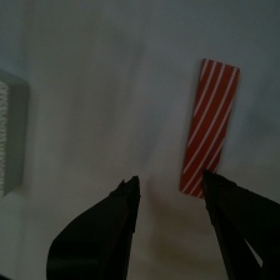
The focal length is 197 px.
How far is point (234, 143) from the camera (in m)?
0.147
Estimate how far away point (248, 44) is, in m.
0.131
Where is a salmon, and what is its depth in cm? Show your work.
Pixel: (208, 125)
Edge pixels: (191, 125), (225, 133)
Span in the image = √((225 - 191)² + (133 - 125)²) = 35 px
Physical span ≈ 2.5 cm
Depth = focal length × physical span / span in the image = 197 × 2.5 / 35 = 14.1 cm
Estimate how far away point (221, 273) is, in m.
0.174
